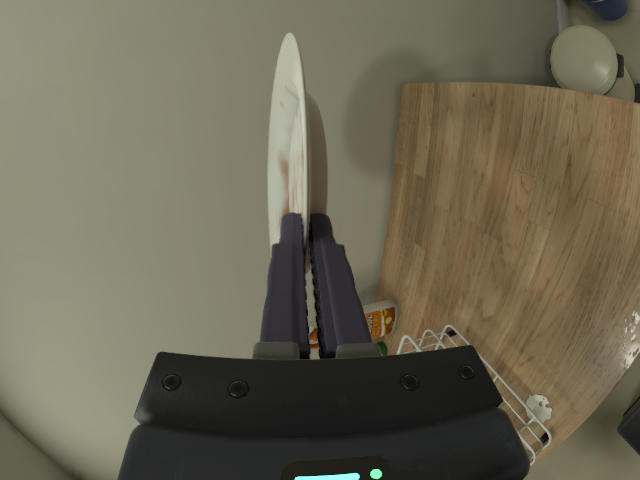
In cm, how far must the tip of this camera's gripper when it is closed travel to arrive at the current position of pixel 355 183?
50.5

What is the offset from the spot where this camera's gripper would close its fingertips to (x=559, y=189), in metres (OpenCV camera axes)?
(0.324, -0.058, 0.112)

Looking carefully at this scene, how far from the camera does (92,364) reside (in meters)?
0.601

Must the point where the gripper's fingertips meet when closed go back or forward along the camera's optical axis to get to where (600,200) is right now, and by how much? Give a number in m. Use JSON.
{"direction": "forward", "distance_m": 0.054}

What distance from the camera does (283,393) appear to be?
5.2 cm

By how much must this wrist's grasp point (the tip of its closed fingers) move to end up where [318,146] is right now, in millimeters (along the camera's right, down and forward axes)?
(8, -48, -1)

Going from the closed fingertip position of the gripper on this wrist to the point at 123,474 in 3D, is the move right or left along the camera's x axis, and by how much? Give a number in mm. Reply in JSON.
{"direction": "left", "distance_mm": 26}

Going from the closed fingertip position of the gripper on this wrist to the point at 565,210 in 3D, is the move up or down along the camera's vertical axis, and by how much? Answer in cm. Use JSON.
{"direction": "up", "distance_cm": 3.0}

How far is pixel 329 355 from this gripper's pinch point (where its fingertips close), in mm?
100

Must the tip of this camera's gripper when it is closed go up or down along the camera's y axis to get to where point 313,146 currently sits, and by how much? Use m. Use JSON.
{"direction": "up", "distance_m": 0.047}

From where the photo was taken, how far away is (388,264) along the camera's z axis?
0.736 m

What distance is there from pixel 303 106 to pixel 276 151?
19.3 centimetres

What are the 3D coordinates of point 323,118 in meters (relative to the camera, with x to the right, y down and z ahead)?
(0.007, -0.254, 0.561)

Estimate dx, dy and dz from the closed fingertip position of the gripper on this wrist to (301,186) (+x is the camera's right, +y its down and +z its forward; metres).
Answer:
(-0.007, -0.037, 0.069)

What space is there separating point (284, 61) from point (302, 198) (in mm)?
120

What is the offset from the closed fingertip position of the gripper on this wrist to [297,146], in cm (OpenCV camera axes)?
(-1.2, -7.7, 8.2)

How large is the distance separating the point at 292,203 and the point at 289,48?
15.3cm

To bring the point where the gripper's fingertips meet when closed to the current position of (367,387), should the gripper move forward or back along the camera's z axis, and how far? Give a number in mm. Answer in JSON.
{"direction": "back", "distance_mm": 113}

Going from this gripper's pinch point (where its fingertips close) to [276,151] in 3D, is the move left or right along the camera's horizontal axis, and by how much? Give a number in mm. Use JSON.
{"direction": "left", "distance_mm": 41}

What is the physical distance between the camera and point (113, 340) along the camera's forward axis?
0.599 m
